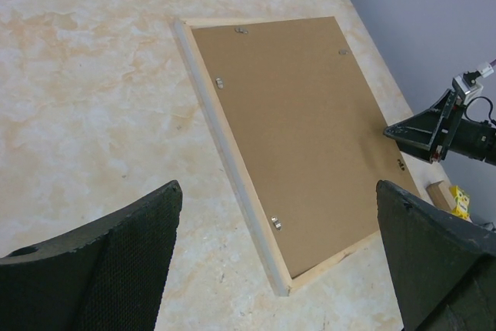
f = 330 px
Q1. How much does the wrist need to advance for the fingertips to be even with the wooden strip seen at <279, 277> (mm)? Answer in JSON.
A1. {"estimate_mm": 76}

